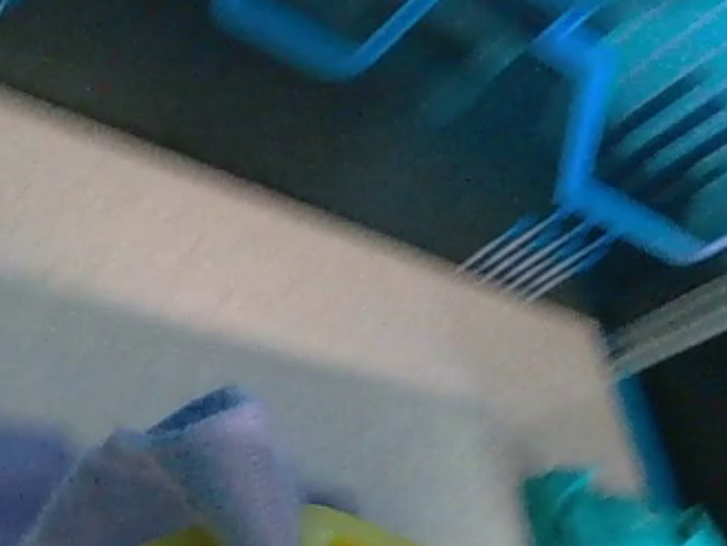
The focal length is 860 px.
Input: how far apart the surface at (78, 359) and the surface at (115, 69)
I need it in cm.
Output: 20.7 cm
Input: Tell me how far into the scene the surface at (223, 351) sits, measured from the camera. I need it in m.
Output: 0.608 m
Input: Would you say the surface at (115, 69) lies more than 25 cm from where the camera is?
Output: yes
